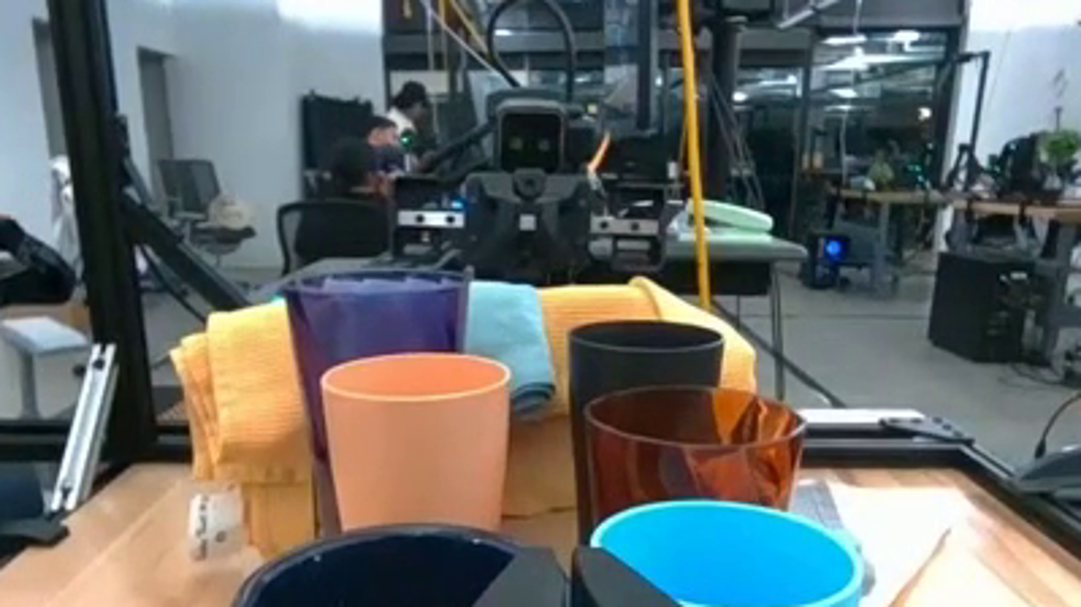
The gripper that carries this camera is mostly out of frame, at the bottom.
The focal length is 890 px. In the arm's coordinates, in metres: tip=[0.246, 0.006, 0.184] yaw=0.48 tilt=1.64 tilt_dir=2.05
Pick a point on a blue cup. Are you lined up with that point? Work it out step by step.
Blue cup: pixel (722, 575)
Going straight down, the gripper lands: below the picture
Gap right in the picture ≈ 0.075 m
Gap up in the picture ≈ 0.199 m
Picture right, in the arm's axes = (cos(yaw), sin(yaw)) = (cos(0.48), sin(0.48)) = (0.887, 0.462)
Picture up, in the arm's axes = (-sin(yaw), cos(yaw)) = (-0.462, 0.887)
Move = gap right × picture right + gap up × picture up = 0.075 × (0.887, 0.462) + 0.199 × (-0.462, 0.887) = (-0.025, 0.211) m
Target = tip + move = (0.246, 0.006) + (-0.025, 0.211) = (0.221, 0.217) m
Distance to move = √((-0.025)² + 0.211²) = 0.212 m
Lined up (within 0.02 m)? 0.212 ≥ 0.02, so no
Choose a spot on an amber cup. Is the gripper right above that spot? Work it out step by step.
Amber cup: pixel (689, 467)
Going straight down, the gripper lands: below the picture
Gap right in the picture ≈ 0.068 m
Gap up in the picture ≈ 0.230 m
Picture right, in the arm's axes = (cos(yaw), sin(yaw)) = (cos(0.48), sin(0.48)) = (0.887, 0.462)
Picture up, in the arm's axes = (-sin(yaw), cos(yaw)) = (-0.462, 0.887)
Move = gap right × picture right + gap up × picture up = 0.068 × (0.887, 0.462) + 0.230 × (-0.462, 0.887) = (-0.046, 0.235) m
Target = tip + move = (0.246, 0.006) + (-0.046, 0.235) = (0.200, 0.241) m
Distance to move = √((-0.046)² + 0.235²) = 0.239 m
Lined up (within 0.02 m)? 0.239 ≥ 0.02, so no
